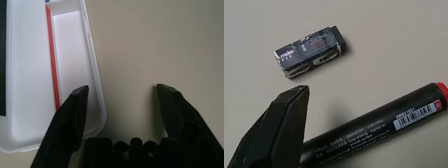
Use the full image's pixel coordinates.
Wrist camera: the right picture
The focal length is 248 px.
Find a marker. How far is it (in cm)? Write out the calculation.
Pixel: (371, 131)
Edges: (362, 115), (376, 143)
Apparent size = √((376 − 362)² + (143 − 115)²) = 31 px
True size ≈ 1.8 cm
Distance = focal length × true size ÷ apparent size = 248 × 1.8 ÷ 31 = 14.4 cm
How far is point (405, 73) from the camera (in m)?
0.16
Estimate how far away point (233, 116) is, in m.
0.15
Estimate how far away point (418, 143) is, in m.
0.15
